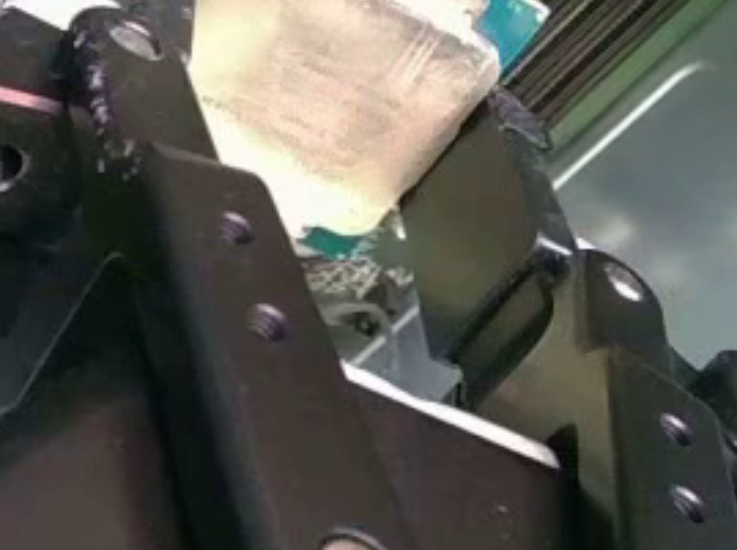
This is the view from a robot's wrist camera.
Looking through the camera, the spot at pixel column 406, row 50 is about 13.7 cm away.
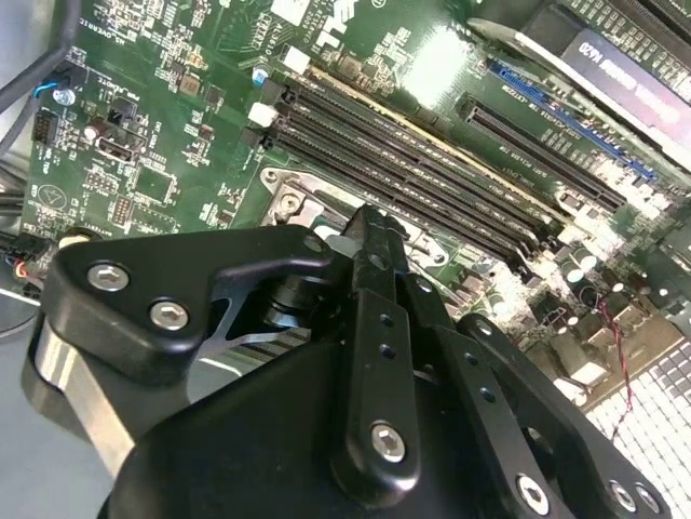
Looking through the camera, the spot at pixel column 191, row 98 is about 17.3 cm away.
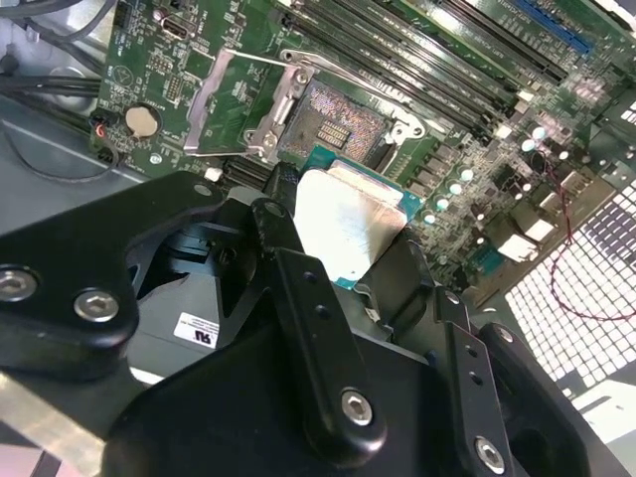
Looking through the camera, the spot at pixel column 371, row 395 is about 6.5 cm away.
